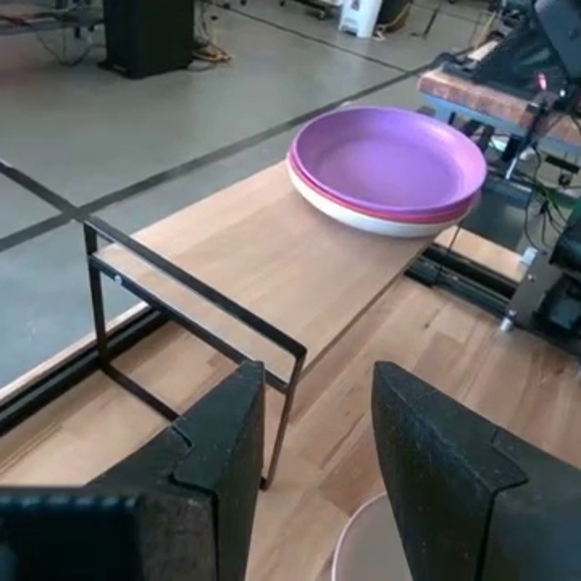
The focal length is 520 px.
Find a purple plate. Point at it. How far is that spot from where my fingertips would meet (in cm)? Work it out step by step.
Where the fingertips would meet: at (326, 386), depth ≈ 11.0 cm
Purple plate: at (388, 158), depth ≈ 58.6 cm
Forward = object depth - fingertip depth = 58.6 - 11.0 = 47.6 cm
Right of the fingertips ≈ 11.4 cm
Down from the fingertips ≈ -17.1 cm
Total distance = √(forward² + right² + down²) = √(47.6² + 11.4² + (-17.1)²) = 51.8 cm
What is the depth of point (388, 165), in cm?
58.0
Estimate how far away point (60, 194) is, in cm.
233.8
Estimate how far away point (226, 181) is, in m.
2.667
